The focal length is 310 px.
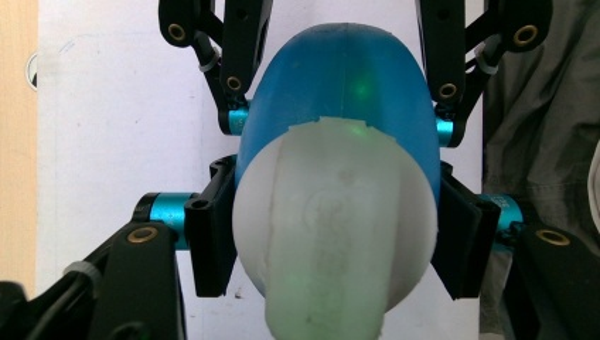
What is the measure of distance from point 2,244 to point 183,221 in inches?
18.31

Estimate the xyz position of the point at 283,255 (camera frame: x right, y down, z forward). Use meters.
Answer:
(-0.002, 0.012, 0.043)

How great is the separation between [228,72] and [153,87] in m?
0.290

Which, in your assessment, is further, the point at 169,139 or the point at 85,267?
the point at 169,139

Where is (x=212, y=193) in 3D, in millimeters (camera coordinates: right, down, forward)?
(-24, 6, 83)

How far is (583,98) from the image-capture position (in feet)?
1.032

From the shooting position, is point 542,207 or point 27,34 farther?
point 27,34

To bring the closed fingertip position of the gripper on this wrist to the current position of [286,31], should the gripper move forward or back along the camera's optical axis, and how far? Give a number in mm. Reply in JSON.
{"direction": "forward", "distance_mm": 221}

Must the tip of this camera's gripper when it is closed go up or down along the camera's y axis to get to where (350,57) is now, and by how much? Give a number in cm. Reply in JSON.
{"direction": "up", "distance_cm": 4.0}

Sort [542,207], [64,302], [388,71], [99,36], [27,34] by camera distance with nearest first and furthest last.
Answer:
1. [64,302]
2. [388,71]
3. [542,207]
4. [99,36]
5. [27,34]

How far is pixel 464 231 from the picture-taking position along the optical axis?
77 mm

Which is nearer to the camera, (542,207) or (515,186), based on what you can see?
(542,207)

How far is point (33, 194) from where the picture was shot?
1.248 feet

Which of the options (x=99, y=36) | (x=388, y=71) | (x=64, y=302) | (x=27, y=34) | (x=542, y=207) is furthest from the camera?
(x=27, y=34)

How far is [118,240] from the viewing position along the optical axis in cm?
6.8

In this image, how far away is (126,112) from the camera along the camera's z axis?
35.1 centimetres

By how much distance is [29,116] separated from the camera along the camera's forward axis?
0.383m

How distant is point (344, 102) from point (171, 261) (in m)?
0.057

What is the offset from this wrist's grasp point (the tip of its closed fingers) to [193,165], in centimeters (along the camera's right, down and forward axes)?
(-13.0, -1.3, 23.1)

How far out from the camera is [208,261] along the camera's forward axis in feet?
0.261

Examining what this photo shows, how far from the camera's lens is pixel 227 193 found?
87mm

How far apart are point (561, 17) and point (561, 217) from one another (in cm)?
21.7

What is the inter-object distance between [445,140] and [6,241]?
509mm

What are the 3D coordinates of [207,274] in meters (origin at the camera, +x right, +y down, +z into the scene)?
(-0.024, 0.027, 0.081)

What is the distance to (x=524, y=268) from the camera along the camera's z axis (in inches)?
2.51

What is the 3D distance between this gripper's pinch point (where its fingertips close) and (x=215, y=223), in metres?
0.048

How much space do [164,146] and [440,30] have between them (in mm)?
325
